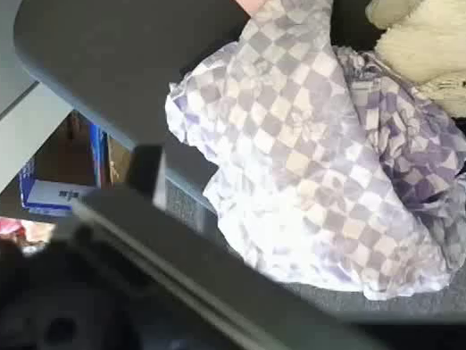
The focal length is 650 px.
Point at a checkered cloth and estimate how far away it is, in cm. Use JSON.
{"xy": [336, 189], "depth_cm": 49.9}
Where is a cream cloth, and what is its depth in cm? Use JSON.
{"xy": [459, 20], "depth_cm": 48.2}
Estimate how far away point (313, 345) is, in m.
0.08
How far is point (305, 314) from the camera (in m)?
0.08
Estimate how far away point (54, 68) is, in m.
0.67
